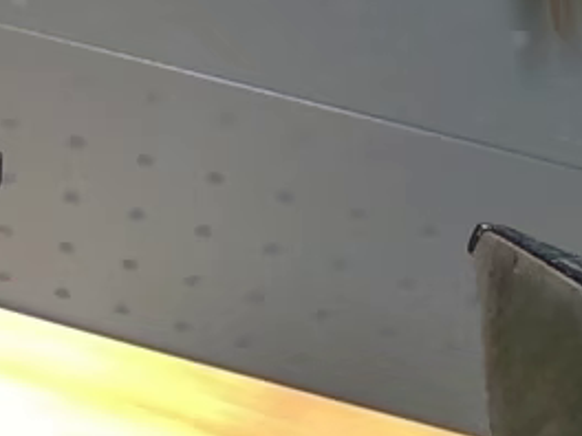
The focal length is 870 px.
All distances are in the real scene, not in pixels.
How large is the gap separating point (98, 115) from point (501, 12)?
4.85 inches

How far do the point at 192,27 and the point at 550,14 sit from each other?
3.83 inches

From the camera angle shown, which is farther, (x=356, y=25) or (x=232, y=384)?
(x=232, y=384)

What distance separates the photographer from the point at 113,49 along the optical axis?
254 mm

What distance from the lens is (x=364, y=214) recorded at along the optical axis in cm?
28.4

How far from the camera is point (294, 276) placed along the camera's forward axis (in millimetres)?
303

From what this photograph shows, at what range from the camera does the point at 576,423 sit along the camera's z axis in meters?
0.101

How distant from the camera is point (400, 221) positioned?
28.4cm

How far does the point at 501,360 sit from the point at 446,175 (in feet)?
0.517

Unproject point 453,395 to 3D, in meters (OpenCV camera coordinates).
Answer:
(0.058, 0.065, 0.330)

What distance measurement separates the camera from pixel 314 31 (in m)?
0.245

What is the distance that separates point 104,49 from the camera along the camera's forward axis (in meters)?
0.255

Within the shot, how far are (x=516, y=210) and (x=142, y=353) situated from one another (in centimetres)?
14.7

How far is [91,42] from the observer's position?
0.833 feet

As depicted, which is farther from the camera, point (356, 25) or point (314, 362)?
point (314, 362)

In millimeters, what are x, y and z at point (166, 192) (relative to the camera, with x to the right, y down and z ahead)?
(-42, -8, 287)

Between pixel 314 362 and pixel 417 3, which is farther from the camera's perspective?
pixel 314 362

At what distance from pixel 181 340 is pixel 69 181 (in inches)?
3.09

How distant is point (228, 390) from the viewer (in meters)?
0.322

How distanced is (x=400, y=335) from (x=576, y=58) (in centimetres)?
11.7

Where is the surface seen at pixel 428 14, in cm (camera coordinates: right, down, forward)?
(3.7, -5.5, 23.9)
